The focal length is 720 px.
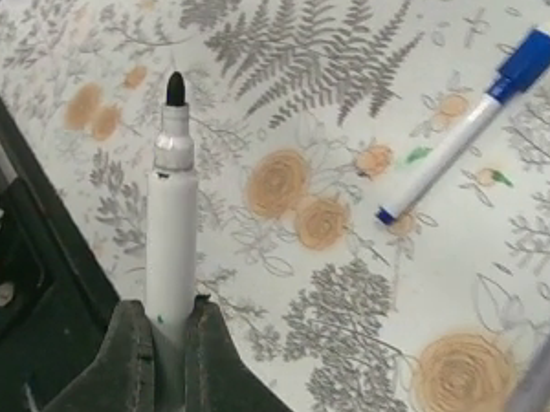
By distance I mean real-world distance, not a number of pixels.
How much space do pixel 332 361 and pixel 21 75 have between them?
426 millimetres

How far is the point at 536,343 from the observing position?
28.2 centimetres

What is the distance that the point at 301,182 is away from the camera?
380 mm

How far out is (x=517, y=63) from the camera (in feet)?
1.057

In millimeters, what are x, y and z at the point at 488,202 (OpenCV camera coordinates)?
(88, -1, 316)

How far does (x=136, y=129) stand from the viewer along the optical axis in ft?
1.585

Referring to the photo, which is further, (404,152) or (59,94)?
(59,94)

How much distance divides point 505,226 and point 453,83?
7.9 cm

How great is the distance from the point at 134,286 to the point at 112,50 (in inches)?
8.22

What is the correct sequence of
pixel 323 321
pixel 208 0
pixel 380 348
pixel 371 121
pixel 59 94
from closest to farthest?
pixel 380 348
pixel 323 321
pixel 371 121
pixel 208 0
pixel 59 94

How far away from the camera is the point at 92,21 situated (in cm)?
57.9

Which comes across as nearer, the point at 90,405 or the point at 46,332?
the point at 90,405

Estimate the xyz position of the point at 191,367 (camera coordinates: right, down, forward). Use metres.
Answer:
(-0.012, 0.024, 0.105)

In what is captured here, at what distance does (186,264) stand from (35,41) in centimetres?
56.0

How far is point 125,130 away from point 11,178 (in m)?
0.129

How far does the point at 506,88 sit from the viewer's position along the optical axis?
325mm

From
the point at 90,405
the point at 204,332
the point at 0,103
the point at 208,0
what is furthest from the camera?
the point at 0,103

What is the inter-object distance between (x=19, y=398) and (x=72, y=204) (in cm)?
13.6

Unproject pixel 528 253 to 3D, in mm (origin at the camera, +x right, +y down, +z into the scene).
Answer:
(99, 19, 297)

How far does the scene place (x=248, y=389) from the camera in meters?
0.097

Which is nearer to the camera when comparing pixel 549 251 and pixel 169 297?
pixel 169 297

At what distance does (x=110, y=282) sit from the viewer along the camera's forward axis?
0.437 meters

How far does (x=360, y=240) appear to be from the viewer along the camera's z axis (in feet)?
1.133
